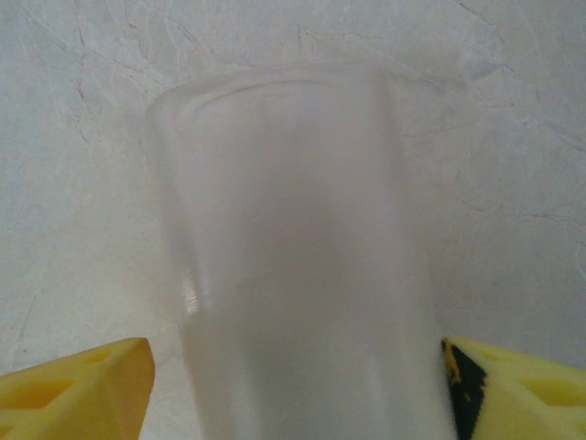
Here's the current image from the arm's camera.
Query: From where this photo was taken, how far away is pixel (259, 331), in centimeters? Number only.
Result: 12.0
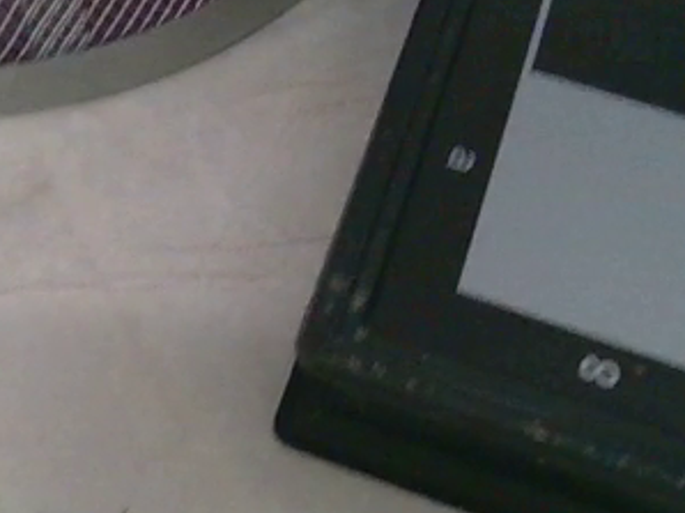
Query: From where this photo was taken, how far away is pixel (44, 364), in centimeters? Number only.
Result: 15.7
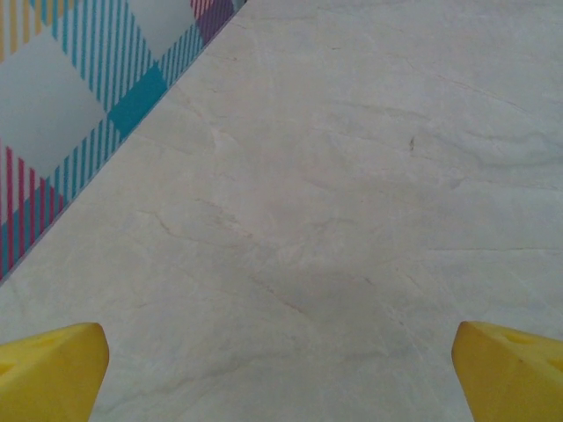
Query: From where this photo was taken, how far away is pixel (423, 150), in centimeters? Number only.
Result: 23.6
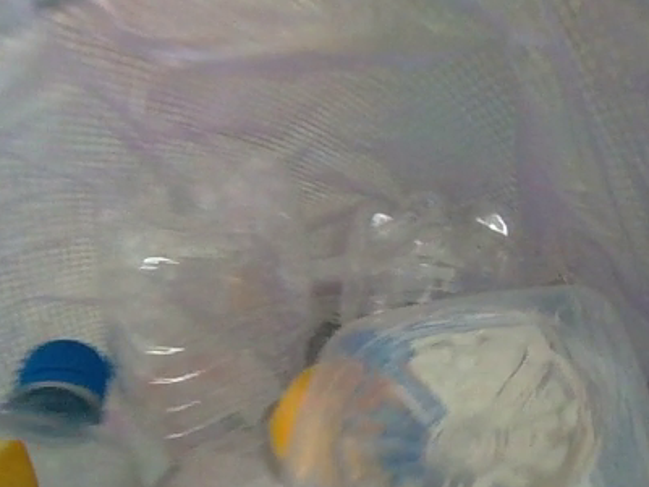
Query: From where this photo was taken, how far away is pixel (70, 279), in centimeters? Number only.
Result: 20.4
